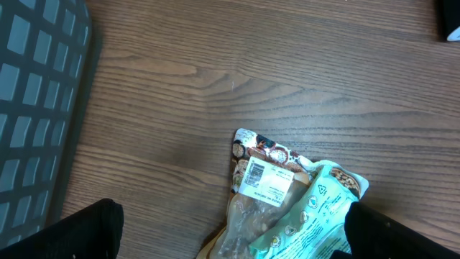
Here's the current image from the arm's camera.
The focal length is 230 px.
1. How far does the camera sit from the white barcode label at column 267, row 179, in m? No need to be exact. Number only.
0.24
2. How wide does the white barcode label at column 267, row 179 measure, in m? No need to be exact. Number only.
0.05
